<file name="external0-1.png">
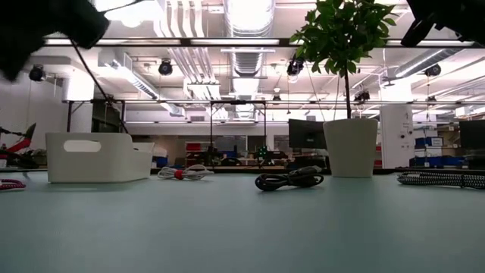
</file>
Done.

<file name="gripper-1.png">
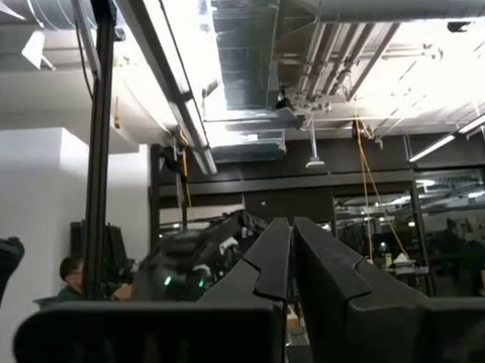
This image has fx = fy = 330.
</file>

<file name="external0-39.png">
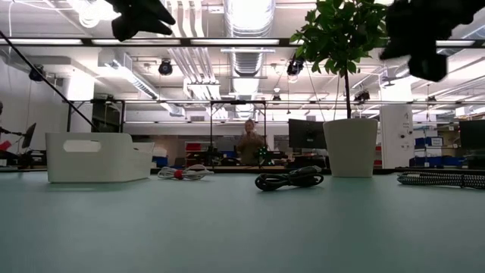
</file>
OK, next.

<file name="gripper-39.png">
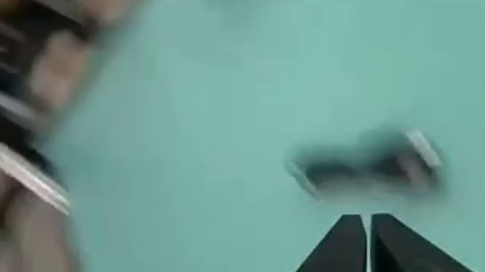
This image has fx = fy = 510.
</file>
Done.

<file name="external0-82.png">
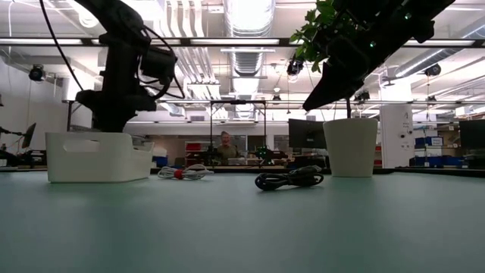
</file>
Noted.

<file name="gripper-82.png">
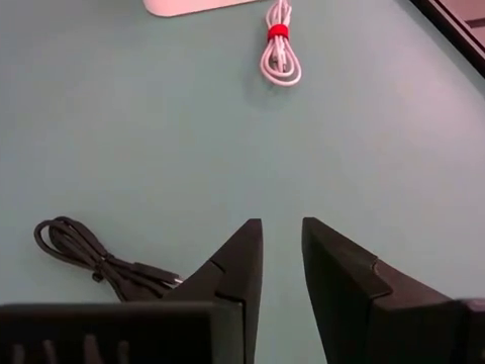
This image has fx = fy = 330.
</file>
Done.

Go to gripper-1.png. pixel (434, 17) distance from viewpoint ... 1.97 m
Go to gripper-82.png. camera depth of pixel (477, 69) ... 0.34 m
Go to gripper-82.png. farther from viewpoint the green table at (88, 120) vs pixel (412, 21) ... Pixel (412, 21)
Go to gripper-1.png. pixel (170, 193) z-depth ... 4.73 m
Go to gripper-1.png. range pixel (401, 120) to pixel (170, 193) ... 3.50 m
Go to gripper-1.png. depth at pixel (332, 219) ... 4.98 m
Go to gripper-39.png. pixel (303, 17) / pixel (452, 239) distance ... 0.20 m
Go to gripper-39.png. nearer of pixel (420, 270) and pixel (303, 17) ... Pixel (420, 270)
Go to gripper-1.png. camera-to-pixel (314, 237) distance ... 0.09 m
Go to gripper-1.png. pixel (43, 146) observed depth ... 3.80 m
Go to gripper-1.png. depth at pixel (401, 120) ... 4.61 m
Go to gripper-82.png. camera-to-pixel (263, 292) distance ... 0.22 m
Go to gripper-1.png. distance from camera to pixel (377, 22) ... 2.03 m
